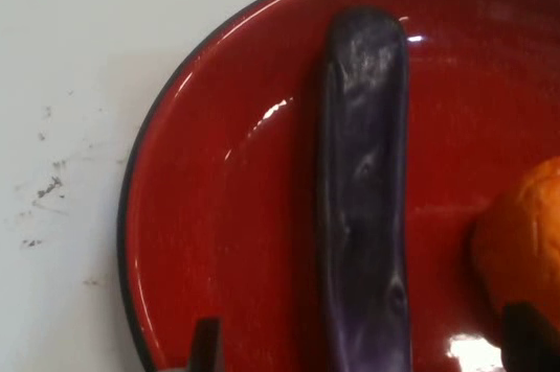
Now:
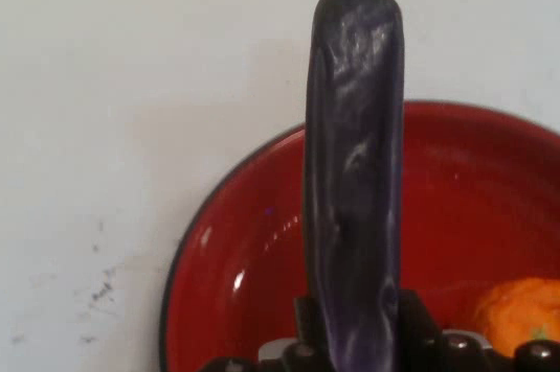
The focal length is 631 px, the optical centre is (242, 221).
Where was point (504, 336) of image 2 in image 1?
[559, 219]
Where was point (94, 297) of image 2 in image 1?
[40, 193]
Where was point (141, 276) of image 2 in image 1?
[98, 168]
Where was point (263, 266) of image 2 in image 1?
[247, 154]
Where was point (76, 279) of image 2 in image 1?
[17, 172]
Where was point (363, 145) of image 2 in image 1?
moved
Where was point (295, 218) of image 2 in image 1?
[287, 97]
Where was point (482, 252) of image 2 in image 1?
[514, 134]
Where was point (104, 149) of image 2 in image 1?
[50, 20]
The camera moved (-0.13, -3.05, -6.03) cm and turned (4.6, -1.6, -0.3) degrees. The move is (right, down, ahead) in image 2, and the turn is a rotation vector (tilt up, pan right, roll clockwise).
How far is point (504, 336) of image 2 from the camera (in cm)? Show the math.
Same point in image 1: (559, 219)
Lens distortion: small
Without the rotation = (559, 219) rotated by (-4.6, 1.6, 0.3) degrees = (582, 272)
Shift in x = 582 - 504 = 78 px
Pixels from centre = 582 - 242 = 340 px
Depth = (focal length · move right - pixels from centre · move ahead) / shift = (631 · (-0.13) - 340 · (-6.03)) / 78 = (-82.03 - (-2050.2)) / 78 = 1968.17 / 78 = 25.2 cm
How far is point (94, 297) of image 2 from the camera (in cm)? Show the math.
Same point in image 1: (40, 193)
Lens distortion: small
Without the rotation = (40, 193) rotated by (-4.6, 1.6, 0.3) degrees = (59, 243)
Shift in y = 243 - 297 = -54 px
Pixels from centre = 243 - 221 = 22 px
Depth = (focal length · move down - pixels from centre · move ahead) / shift = (631 · (-3.05) - 22 · (-6.03)) / (-54) = (-1924.55 - (-132.66)) / (-54) = -1791.89 / (-54) = 33.2 cm
